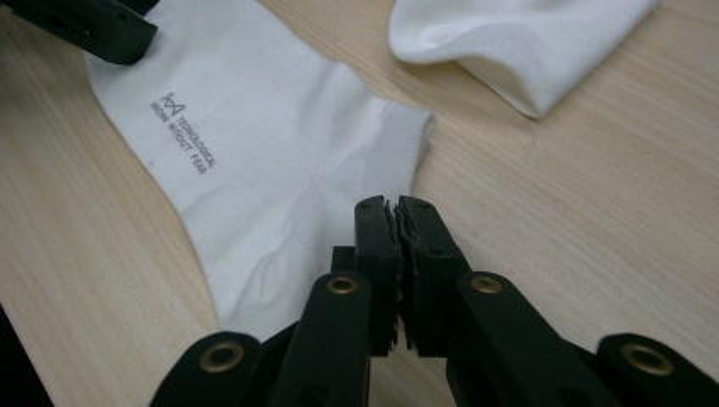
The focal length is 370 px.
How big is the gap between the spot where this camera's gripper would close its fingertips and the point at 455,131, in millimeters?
46

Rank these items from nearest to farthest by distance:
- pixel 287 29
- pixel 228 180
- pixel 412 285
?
pixel 412 285 < pixel 228 180 < pixel 287 29

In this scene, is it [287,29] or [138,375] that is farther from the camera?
[287,29]

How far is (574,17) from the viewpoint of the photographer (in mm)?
141

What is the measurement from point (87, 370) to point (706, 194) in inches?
7.79

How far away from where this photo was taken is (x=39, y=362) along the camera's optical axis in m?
0.111

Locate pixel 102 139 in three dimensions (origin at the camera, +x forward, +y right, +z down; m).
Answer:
(0.145, -0.102, -0.025)

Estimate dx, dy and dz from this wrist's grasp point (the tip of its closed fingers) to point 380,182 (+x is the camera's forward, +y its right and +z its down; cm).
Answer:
(-0.8, -0.3, -1.2)

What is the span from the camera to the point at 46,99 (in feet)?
0.518

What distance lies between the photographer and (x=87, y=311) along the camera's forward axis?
117 millimetres

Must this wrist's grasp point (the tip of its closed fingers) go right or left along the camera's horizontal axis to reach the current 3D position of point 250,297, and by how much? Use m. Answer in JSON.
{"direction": "left", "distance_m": 0.036}

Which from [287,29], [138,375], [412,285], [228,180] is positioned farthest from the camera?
[287,29]

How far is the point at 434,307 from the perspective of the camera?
0.073 metres

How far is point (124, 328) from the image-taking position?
114 mm

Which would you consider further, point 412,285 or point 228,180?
point 228,180

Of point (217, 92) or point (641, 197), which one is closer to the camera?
point (641, 197)

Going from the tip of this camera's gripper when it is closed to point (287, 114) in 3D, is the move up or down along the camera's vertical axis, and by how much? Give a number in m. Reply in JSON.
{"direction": "up", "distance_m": 0.040}

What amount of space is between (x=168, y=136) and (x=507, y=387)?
0.462 ft

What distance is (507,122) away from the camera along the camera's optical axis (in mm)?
133

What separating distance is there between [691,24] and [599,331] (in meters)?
0.131

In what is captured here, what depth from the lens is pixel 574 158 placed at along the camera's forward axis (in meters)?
0.124

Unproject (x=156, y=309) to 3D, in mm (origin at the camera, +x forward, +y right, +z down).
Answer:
(115, -63, 33)

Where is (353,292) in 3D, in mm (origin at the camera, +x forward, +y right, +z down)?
(67, -1, 16)

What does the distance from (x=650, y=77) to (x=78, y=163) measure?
0.718 feet

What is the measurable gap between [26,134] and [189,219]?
0.290ft

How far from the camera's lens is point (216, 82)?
0.493 feet

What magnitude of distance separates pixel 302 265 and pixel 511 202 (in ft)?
0.233
